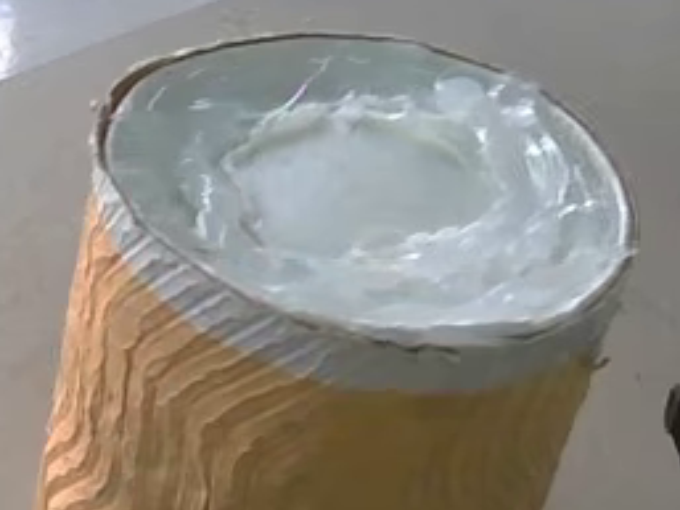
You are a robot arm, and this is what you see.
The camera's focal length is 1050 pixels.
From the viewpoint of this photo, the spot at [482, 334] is 90 mm away.
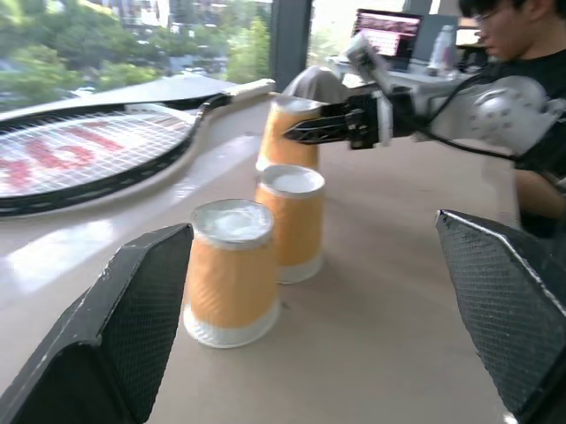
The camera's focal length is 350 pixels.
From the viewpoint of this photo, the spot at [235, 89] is 680 mm away.
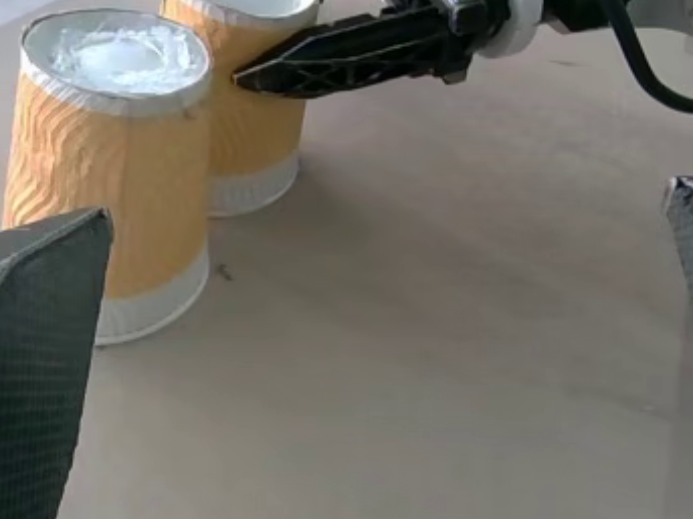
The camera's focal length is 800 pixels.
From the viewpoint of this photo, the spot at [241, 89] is 264 mm away.
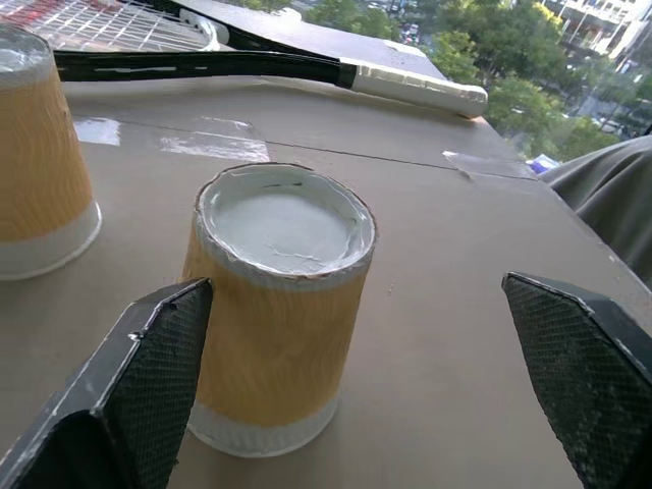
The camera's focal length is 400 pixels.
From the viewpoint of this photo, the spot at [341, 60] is 386 mm away.
